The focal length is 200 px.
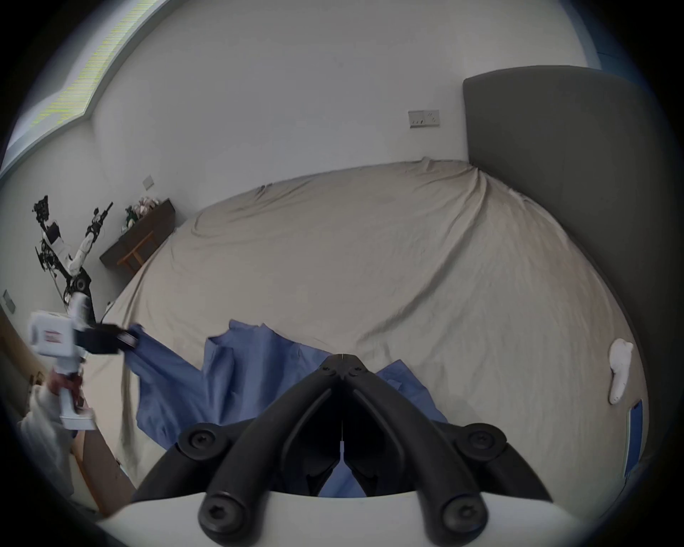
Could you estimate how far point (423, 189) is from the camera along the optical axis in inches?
25.75

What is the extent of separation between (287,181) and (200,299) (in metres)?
0.920

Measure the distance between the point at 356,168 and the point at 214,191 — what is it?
110.9 cm

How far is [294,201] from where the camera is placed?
81.4 centimetres

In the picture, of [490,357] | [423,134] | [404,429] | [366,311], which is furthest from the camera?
[423,134]

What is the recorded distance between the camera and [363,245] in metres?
0.467

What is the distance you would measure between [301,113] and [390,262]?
1041 millimetres

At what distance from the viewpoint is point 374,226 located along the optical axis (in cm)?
51.9

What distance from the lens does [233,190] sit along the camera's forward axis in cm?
128.2

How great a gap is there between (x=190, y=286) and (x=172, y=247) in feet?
2.007

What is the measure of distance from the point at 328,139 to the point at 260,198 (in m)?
0.502

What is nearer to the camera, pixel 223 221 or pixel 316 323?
pixel 316 323

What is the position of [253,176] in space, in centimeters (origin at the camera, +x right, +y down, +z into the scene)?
(-59.8, -66.1, 118.9)

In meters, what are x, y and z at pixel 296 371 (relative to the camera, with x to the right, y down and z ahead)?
(-0.068, 0.145, 0.275)

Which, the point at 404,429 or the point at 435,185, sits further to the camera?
the point at 435,185

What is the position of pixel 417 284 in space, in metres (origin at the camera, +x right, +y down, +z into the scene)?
(0.135, 0.018, 0.345)

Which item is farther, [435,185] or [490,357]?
[435,185]

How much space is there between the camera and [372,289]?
14.27 inches

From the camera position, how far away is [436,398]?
20.3 cm

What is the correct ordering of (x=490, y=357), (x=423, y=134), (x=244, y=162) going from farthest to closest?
(x=244, y=162)
(x=423, y=134)
(x=490, y=357)

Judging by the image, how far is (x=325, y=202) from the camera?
725 millimetres

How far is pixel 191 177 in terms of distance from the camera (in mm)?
1220

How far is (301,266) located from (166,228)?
63.98 inches
